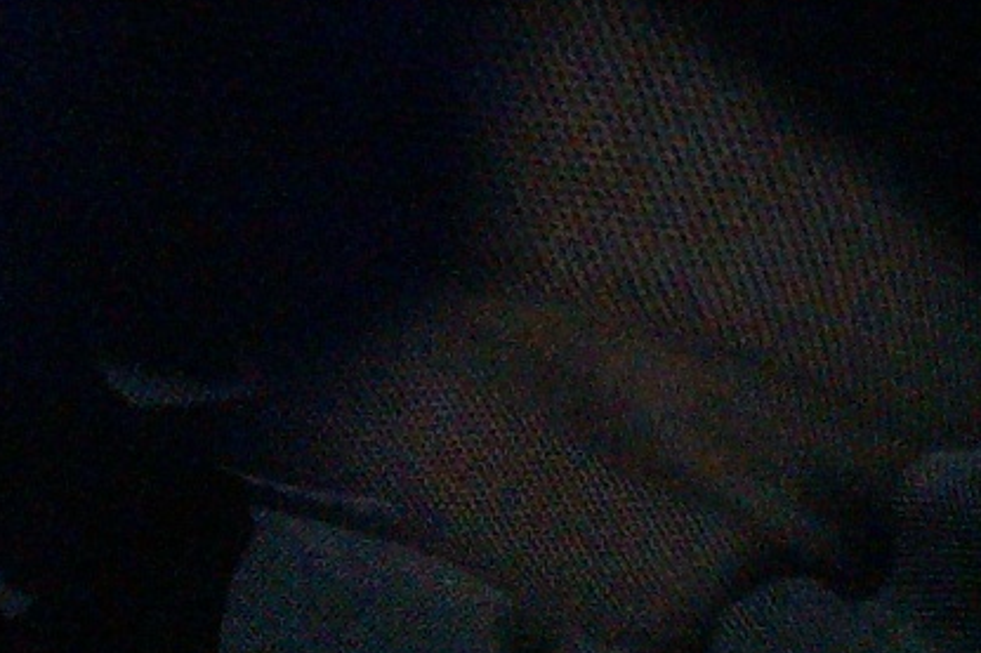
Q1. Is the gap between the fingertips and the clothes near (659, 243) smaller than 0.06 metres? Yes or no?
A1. Yes.

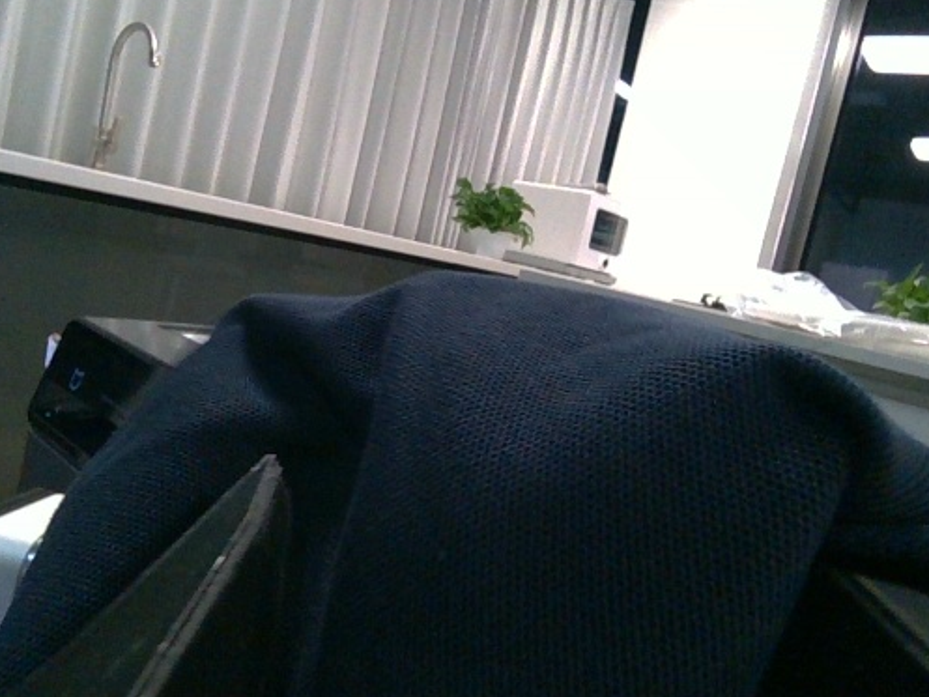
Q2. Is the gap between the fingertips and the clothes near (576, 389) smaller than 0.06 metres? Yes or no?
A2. Yes.

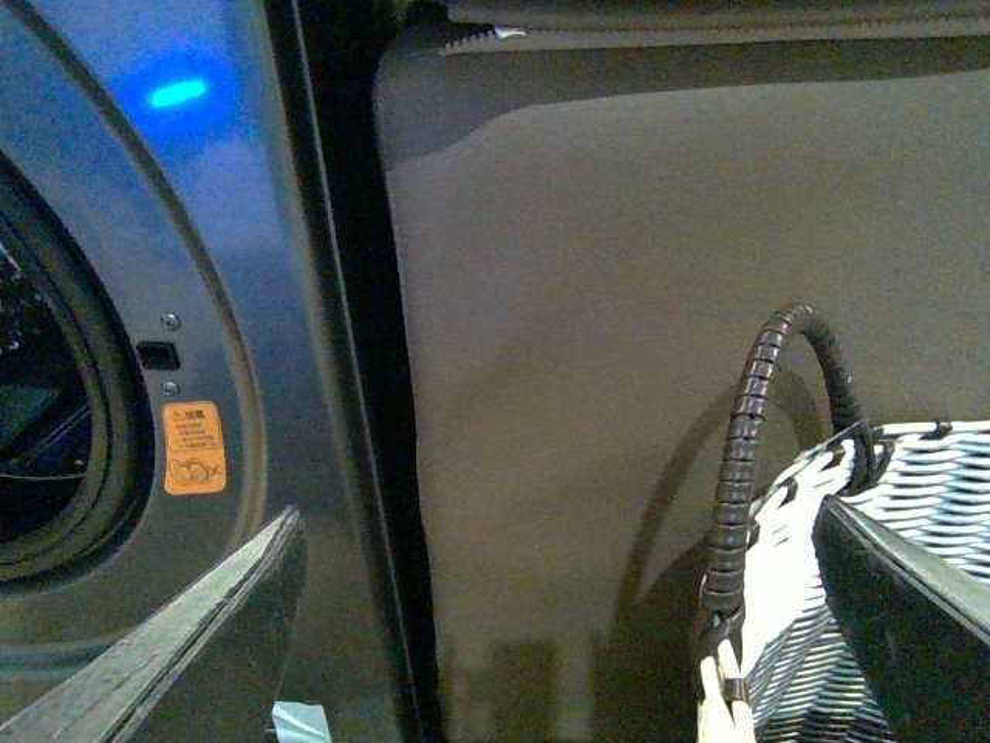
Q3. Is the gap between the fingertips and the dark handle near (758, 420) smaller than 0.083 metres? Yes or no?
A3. No.

